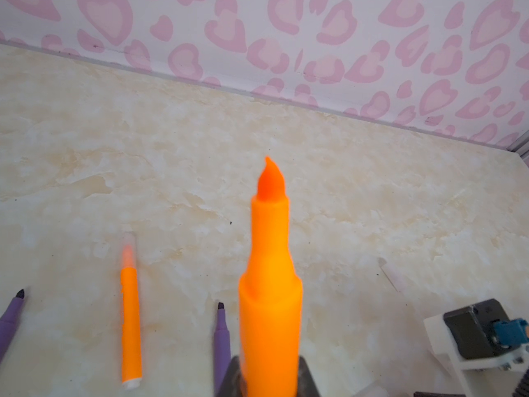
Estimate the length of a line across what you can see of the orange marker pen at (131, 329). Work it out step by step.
True size ~ 13.4 cm
Opposite edges: (130, 235), (132, 387)
Size in the image = sqrt((132 - 130)**2 + (387 - 235)**2) = 152 px
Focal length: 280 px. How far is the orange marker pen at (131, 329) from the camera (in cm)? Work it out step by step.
Distance from the camera = focal length * true size / size in the image = 280 * 13.4 / 152 = 24.7 cm
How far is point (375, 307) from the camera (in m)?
0.332
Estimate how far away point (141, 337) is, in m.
0.251
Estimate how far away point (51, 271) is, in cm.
26.0
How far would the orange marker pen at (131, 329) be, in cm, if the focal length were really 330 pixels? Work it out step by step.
Distance from the camera = focal length * true size / size in the image = 330 * 13.4 / 152 = 29.1 cm
